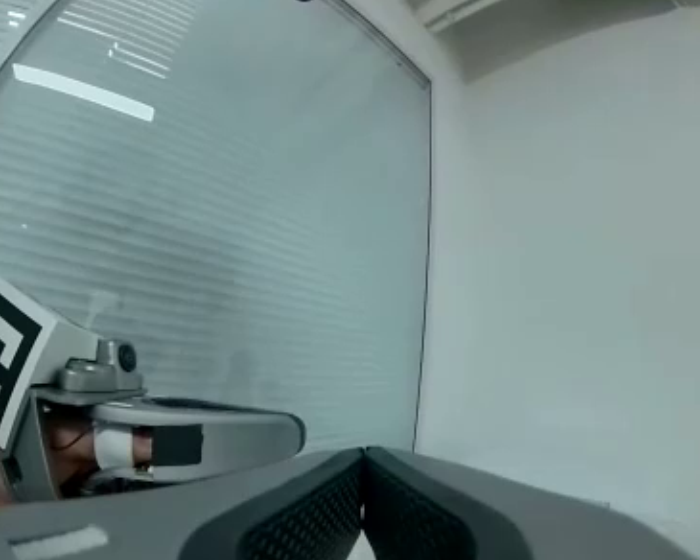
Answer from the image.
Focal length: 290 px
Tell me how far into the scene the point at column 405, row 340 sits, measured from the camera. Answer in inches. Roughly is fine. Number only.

36

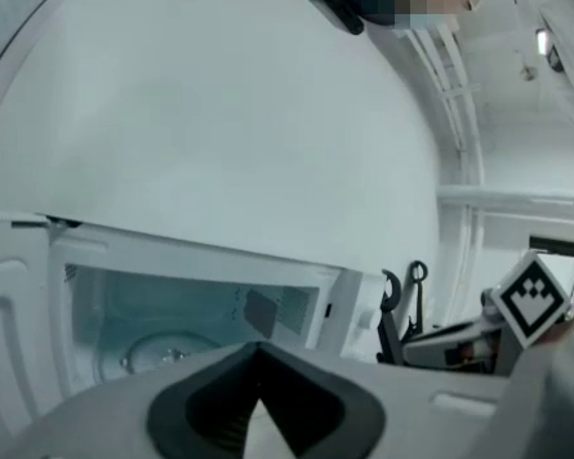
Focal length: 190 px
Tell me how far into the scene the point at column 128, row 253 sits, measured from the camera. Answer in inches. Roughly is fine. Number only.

5

